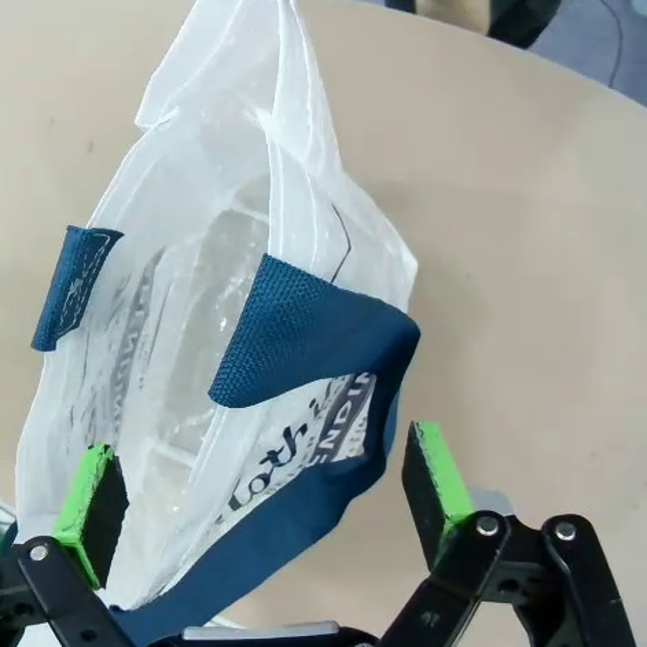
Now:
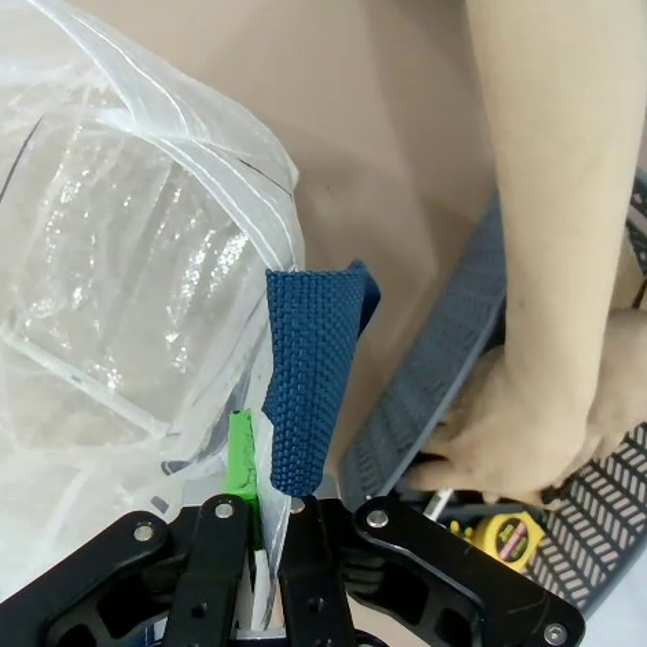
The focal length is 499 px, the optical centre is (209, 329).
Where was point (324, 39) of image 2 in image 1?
[445, 139]
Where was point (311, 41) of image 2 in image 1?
[433, 143]
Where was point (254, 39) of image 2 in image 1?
[382, 145]
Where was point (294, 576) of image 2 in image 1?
on the gripper
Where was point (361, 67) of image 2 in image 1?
[481, 164]
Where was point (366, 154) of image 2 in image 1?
[493, 248]
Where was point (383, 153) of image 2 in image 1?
[508, 245]
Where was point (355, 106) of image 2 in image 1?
[479, 203]
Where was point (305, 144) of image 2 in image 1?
[440, 245]
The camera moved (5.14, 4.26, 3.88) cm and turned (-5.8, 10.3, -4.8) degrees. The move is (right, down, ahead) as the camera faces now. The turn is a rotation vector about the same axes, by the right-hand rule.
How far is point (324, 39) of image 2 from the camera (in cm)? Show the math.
In image 1: (445, 139)
Lens distortion: too large to triangulate
Depth by eye ≈ 32.3 cm
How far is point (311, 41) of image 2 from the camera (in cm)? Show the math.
In image 1: (433, 143)
Lens distortion: too large to triangulate
Depth by eye ≈ 32.4 cm
